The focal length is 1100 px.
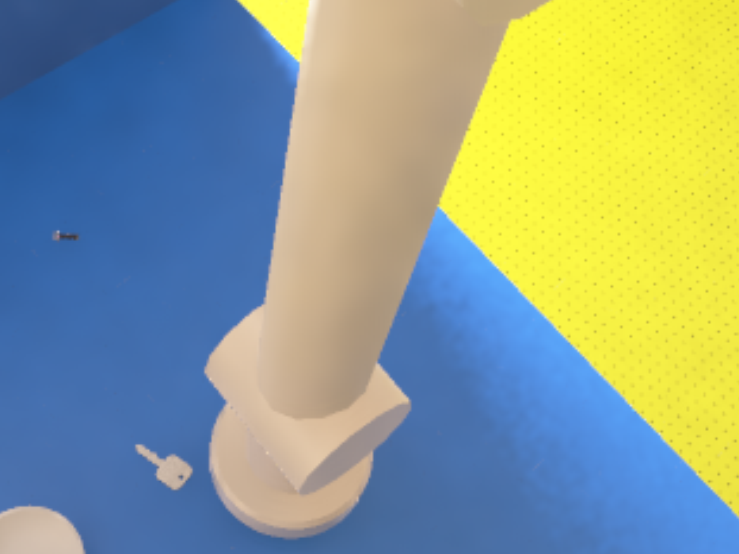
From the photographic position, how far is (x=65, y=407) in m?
0.857

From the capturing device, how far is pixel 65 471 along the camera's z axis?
0.832 meters

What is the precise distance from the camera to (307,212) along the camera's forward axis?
49.2cm

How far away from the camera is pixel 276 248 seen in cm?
55.8

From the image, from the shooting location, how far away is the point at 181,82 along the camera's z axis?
1.023 m
